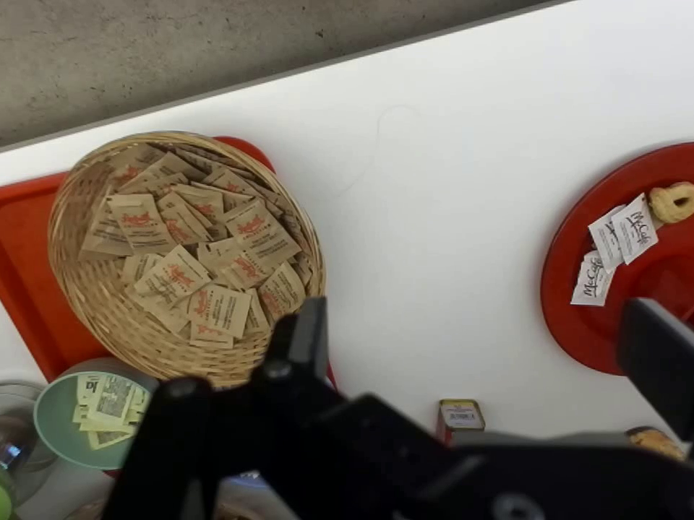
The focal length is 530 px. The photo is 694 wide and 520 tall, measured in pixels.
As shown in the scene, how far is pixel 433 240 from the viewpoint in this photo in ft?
1.706

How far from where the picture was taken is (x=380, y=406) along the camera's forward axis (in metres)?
0.096

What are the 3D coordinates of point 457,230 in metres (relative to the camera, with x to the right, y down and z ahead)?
(0.109, -0.029, 0.516)

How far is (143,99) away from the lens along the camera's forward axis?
1.136m

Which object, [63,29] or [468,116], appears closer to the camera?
[468,116]

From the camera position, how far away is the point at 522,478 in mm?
80

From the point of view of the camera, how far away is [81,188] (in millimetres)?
457

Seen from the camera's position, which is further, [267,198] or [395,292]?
[395,292]

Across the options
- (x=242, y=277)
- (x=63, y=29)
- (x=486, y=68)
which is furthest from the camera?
(x=63, y=29)

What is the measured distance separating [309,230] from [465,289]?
0.623ft

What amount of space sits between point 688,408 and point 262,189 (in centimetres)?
38.1

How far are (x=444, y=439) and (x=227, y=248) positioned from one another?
12.47 inches

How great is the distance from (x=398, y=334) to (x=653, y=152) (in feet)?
0.995

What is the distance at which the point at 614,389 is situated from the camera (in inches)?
23.65

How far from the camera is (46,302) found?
22.32 inches

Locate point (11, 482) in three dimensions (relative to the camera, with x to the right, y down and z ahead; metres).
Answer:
(-0.341, 0.227, 0.557)

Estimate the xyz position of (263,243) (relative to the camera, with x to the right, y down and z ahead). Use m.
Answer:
(-0.075, -0.015, 0.484)

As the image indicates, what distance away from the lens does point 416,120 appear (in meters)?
0.472

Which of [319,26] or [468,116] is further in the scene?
[319,26]

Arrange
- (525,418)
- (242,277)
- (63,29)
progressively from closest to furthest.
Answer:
(242,277)
(525,418)
(63,29)

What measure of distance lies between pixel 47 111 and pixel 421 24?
79.9 cm

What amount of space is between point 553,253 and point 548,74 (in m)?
0.169

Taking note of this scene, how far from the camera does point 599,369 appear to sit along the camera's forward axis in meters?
0.567
